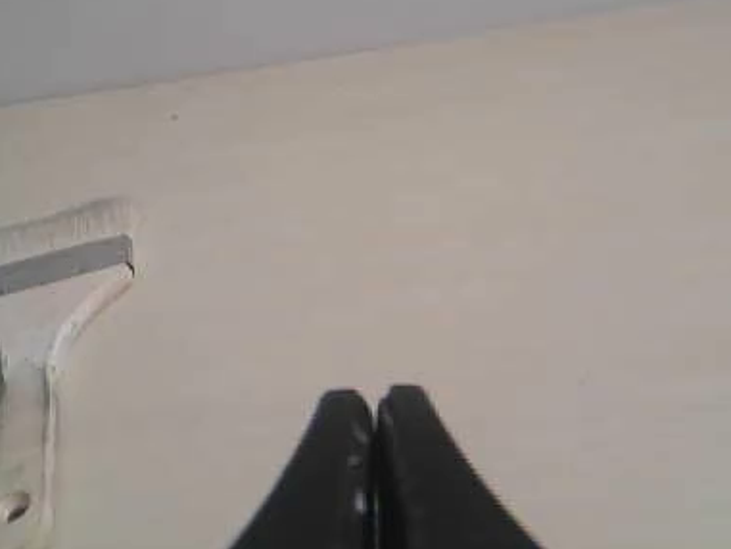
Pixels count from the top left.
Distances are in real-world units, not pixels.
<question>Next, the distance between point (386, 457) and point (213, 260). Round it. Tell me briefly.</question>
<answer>Looks like 16 in.</answer>
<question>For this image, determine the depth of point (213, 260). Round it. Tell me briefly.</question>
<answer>19 in, roughly.</answer>
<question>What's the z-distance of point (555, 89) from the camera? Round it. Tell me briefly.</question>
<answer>Roughly 23 in.</answer>
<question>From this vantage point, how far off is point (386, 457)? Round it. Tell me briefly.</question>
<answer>It's roughly 4 in from the lens.</answer>
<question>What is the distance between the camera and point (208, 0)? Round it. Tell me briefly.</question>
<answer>It's 25 in away.</answer>
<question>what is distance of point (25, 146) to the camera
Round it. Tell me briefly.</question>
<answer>About 25 in from the camera.</answer>
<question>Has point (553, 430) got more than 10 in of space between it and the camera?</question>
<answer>Yes.</answer>
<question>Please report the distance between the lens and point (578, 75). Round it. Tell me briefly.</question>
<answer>That's 23 in.</answer>
